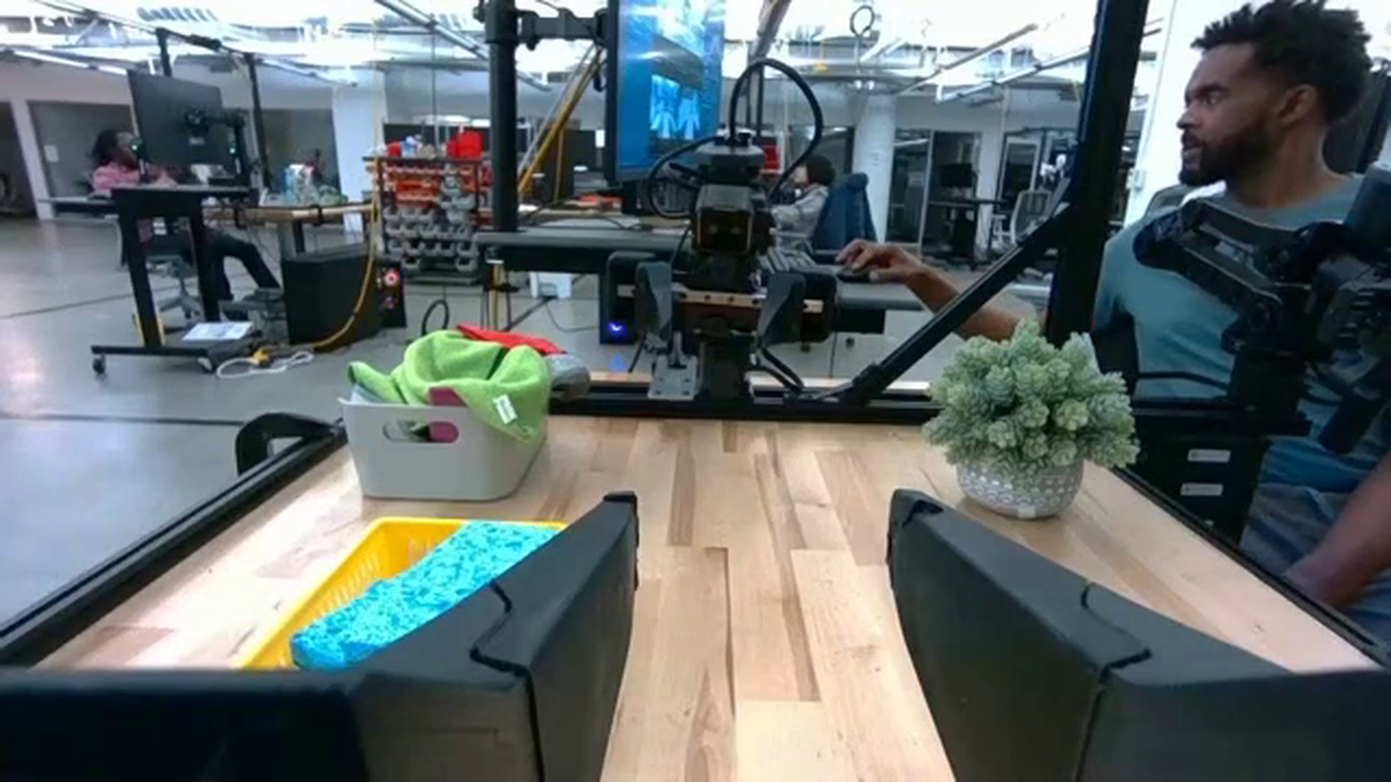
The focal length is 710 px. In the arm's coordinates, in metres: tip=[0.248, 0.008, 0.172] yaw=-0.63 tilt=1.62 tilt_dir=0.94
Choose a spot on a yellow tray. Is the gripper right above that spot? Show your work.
Yellow tray: at (398, 541)
Going straight down, the gripper lands: below the image
Offset right in the image ≈ -0.174 m
Offset up in the image ≈ 0.248 m
Image right, in the arm's axes = (cos(yaw), sin(yaw)) = (cos(-0.63), sin(-0.63)) = (0.808, -0.589)
Image up, in the arm's axes = (-sin(yaw), cos(yaw)) = (0.589, 0.808)
Move = offset right × image right + offset up × image up = -0.174 × (0.808, -0.589) + 0.248 × (0.589, 0.808) = (0.005, 0.303) m
Goal = tip + move = (0.248, 0.008) + (0.005, 0.303) = (0.253, 0.311) m
Length of the move = √(0.005² + 0.303²) = 0.303 m
Lined up (within 0.02 m)? 0.303 ≥ 0.02, so no
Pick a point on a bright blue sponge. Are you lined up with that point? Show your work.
Bright blue sponge: at (403, 600)
Going straight down, the gripper lands: below the image
Offset right in the image ≈ -0.136 m
Offset up in the image ≈ 0.162 m
Image right, in the arm's axes = (cos(yaw), sin(yaw)) = (cos(-0.63), sin(-0.63)) = (0.808, -0.589)
Image up, in the arm's axes = (-sin(yaw), cos(yaw)) = (0.589, 0.808)
Move = offset right × image right + offset up × image up = -0.136 × (0.808, -0.589) + 0.162 × (0.589, 0.808) = (-0.014, 0.211) m
Goal = tip + move = (0.248, 0.008) + (-0.014, 0.211) = (0.234, 0.219) m
Length of the move = √((-0.014)² + 0.211²) = 0.211 m
Lined up (within 0.02 m)? 0.211 ≥ 0.02, so no
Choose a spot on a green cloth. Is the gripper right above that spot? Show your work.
Green cloth: at (514, 402)
Going straight down, the gripper lands: below the image
Offset right in the image ≈ -0.147 m
Offset up in the image ≈ 0.397 m
Image right, in the arm's axes = (cos(yaw), sin(yaw)) = (cos(-0.63), sin(-0.63)) = (0.808, -0.589)
Image up, in the arm's axes = (-sin(yaw), cos(yaw)) = (0.589, 0.808)
Move = offset right × image right + offset up × image up = -0.147 × (0.808, -0.589) + 0.397 × (0.589, 0.808) = (0.115, 0.407) m
Goal = tip + move = (0.248, 0.008) + (0.115, 0.407) = (0.363, 0.415) m
Length of the move = √(0.115² + 0.407²) = 0.423 m
Lined up (within 0.02 m)? 0.423 ≥ 0.02, so no
